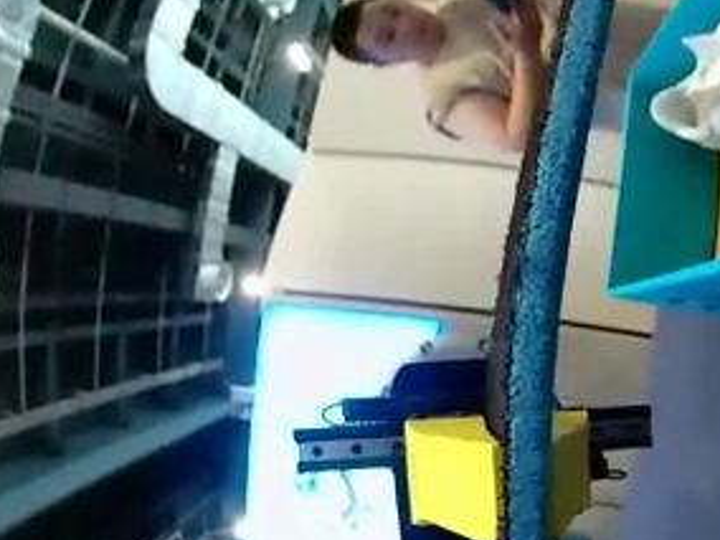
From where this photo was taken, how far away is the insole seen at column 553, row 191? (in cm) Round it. 7 cm
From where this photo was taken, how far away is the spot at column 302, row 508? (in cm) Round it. 179 cm
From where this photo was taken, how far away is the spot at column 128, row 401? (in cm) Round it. 508 cm
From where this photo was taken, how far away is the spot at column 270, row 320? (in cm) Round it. 193 cm
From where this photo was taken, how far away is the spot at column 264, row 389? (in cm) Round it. 189 cm
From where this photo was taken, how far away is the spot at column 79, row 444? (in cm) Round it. 439 cm
